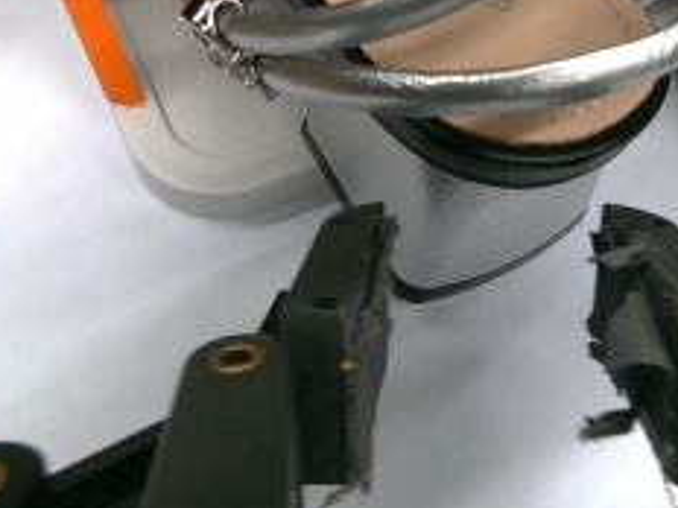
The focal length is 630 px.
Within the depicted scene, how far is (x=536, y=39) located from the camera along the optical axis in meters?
0.100

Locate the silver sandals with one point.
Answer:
[509, 62]

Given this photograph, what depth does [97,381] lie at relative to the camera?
0.446 feet

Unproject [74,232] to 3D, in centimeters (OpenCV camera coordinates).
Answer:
(-5.7, -0.5, 14.8)

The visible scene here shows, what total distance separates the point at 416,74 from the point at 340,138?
44 mm

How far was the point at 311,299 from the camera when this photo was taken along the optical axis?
0.076m

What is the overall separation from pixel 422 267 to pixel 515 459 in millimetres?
46

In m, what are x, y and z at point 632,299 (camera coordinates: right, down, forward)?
(0.039, 0.006, 0.080)

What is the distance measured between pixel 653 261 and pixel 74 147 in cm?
13.1

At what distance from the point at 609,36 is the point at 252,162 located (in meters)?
0.079

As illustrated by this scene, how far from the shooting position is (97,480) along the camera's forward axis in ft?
0.229

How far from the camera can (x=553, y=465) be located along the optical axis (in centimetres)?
13.1

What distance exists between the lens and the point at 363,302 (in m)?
0.080

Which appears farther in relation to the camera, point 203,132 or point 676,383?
point 203,132

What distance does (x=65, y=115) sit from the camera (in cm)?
16.0

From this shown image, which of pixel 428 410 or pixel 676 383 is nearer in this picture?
pixel 676 383

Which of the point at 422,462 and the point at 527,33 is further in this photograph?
the point at 422,462

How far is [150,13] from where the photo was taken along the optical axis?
161mm
